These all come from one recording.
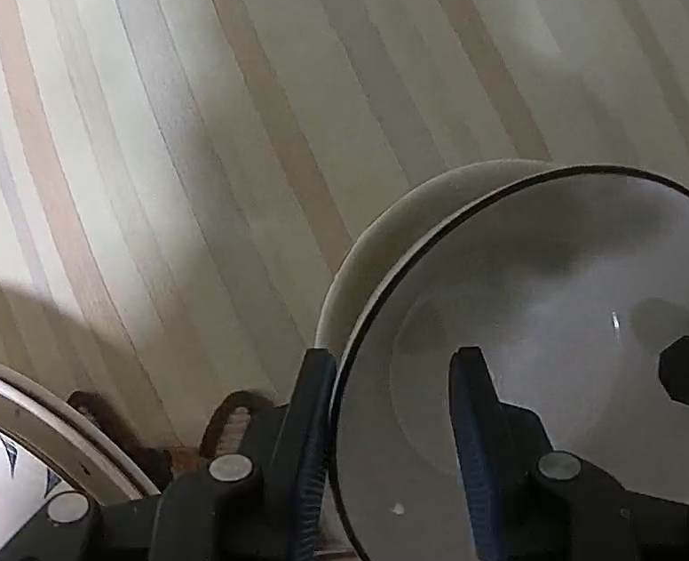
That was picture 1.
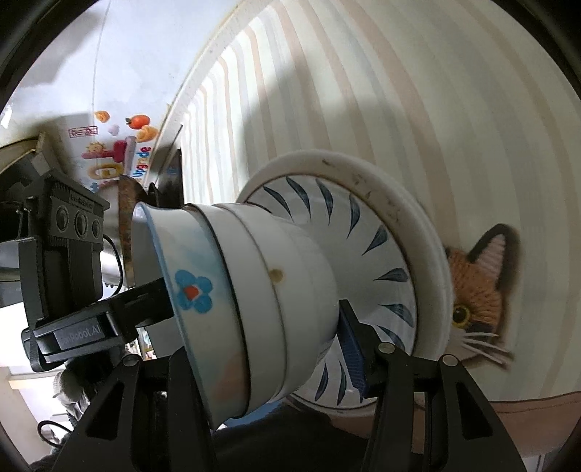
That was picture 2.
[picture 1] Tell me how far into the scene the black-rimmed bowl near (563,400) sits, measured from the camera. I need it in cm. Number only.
15.5

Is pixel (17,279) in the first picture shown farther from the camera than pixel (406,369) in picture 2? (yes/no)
Yes

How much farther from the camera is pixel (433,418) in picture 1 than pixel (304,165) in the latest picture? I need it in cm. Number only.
2.8

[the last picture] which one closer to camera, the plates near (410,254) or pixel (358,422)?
plates near (410,254)

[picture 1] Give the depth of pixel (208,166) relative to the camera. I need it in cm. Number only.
19.5

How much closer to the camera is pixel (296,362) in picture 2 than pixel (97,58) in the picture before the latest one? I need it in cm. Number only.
10.9

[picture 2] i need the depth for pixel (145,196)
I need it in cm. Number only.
43.0

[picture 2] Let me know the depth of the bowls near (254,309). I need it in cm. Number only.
6.9

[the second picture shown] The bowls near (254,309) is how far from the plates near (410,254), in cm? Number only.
7.3

